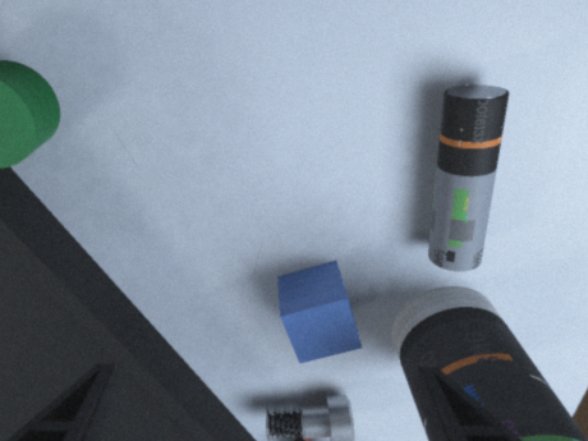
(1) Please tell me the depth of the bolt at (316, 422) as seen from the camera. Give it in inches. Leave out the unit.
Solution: 9.2
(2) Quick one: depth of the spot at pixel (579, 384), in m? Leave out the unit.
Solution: 0.257
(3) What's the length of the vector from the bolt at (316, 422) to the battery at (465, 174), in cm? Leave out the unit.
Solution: 14.5
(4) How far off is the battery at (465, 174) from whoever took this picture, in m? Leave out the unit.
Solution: 0.169
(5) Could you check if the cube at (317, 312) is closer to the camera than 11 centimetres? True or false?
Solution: false
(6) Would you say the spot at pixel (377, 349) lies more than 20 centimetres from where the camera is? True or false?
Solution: true
